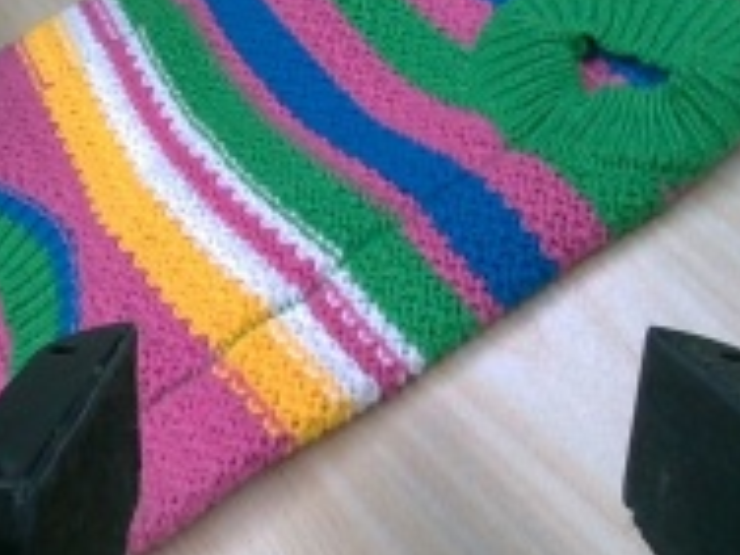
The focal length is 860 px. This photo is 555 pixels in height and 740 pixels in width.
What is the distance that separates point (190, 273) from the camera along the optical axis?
18.8 cm

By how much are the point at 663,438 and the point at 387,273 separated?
0.090m

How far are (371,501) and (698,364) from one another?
8.8 centimetres

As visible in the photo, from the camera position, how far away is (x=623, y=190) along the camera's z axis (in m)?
0.180

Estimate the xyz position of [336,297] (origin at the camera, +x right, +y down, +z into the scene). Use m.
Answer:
(-0.007, 0.004, 0.180)

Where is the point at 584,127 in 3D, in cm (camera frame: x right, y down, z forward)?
(4.5, -3.2, 18.9)

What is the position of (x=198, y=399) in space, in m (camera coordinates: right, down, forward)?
(-0.035, 0.025, 0.172)

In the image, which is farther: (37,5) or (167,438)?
(37,5)

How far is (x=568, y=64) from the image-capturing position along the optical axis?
0.649ft

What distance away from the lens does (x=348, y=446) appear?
17.1 centimetres

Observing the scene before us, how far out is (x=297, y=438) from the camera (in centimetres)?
16.5

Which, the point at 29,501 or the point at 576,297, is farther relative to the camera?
the point at 576,297

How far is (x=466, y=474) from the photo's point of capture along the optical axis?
0.163 metres

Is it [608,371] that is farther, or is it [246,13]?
[246,13]

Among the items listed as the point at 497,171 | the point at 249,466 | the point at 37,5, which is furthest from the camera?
the point at 37,5

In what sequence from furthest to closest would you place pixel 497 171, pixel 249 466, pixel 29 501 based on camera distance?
pixel 497 171 → pixel 249 466 → pixel 29 501

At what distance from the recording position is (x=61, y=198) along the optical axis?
211mm

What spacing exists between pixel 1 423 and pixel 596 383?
122mm

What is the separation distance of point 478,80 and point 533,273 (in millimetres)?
54

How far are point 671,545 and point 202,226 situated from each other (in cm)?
13.1

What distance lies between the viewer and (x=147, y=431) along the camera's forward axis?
17.2 cm

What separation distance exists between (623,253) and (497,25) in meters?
0.066

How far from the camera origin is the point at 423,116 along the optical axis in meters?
0.204
